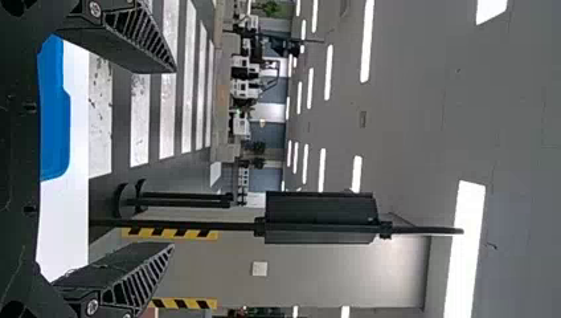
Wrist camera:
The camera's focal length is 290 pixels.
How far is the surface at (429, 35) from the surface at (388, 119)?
3.4 feet or so.

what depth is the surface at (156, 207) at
8.4 feet, roughly.

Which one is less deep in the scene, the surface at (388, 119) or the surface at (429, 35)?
The surface at (429, 35) is closer.

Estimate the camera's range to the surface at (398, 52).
Somewhere near 10.6 feet.

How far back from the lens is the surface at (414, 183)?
Roughly 9.2 feet.

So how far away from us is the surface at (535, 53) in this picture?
Its depth is about 5.3 feet.

